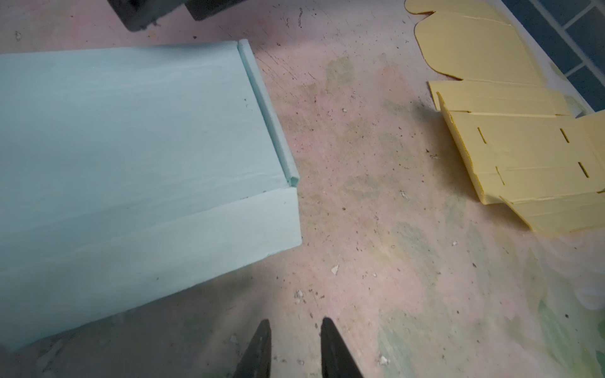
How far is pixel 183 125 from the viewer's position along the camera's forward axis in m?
0.12

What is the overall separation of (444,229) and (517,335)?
0.09 metres

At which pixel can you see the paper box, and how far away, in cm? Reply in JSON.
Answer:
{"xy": [131, 157], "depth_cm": 10.4}

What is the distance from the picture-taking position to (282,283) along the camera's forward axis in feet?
0.47

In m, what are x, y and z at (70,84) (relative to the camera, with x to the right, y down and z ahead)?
(-0.113, -0.058, 0.108)

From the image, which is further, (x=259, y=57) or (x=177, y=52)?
(x=259, y=57)

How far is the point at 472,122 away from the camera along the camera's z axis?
0.24 metres

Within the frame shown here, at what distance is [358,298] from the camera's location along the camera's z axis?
0.494 ft

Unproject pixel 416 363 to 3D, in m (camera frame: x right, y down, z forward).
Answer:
(0.085, 0.101, 0.147)

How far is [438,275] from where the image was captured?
0.17 meters

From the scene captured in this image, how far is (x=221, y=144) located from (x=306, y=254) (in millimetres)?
87

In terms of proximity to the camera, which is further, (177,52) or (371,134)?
(371,134)

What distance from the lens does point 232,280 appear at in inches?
5.34

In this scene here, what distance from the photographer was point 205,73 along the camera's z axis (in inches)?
5.06

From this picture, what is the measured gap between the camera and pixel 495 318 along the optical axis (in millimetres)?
172

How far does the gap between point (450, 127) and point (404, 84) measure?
0.07 metres

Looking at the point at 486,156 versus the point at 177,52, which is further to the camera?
the point at 486,156

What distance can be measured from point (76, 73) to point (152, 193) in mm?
75
